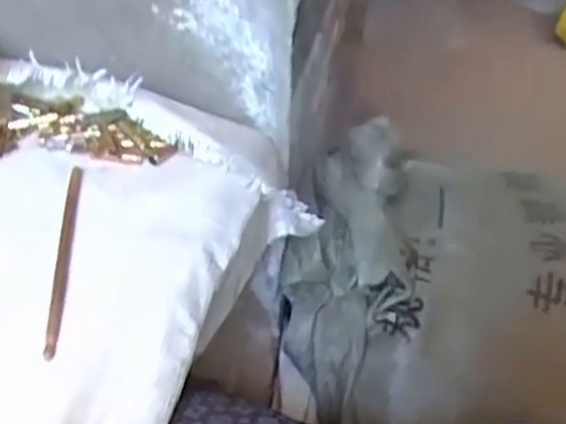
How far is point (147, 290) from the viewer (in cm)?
45.2

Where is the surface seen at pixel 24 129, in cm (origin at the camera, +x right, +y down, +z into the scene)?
(-20.3, -6.5, 59.5)

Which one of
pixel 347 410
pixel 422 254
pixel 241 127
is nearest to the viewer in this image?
pixel 241 127

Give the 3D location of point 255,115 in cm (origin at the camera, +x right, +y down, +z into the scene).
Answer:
(-2.2, -7.9, 61.6)

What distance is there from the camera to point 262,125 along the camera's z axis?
61.8cm

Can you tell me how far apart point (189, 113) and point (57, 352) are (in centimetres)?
23.6

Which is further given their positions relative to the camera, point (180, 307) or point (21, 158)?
point (21, 158)

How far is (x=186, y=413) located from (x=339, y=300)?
0.350 meters

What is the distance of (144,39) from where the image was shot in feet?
1.913

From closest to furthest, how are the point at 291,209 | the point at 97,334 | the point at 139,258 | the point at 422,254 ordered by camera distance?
the point at 97,334 → the point at 139,258 → the point at 291,209 → the point at 422,254

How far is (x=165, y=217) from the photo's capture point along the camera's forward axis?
0.514 m

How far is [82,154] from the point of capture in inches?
22.49

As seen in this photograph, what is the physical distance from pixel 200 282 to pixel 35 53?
256 millimetres

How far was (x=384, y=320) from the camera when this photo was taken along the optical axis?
75.9 centimetres

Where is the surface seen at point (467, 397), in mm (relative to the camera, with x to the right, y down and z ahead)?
(178, 178, 732)

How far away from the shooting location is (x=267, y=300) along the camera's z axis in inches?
29.95

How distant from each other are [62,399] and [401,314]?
42.6 cm

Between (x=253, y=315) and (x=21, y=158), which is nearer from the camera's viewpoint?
(x=21, y=158)

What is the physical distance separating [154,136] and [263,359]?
1.066 feet

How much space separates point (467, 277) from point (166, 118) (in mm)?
380

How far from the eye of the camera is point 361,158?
2.654 ft

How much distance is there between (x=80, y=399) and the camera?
39.2cm

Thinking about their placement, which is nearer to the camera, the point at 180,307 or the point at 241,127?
the point at 180,307
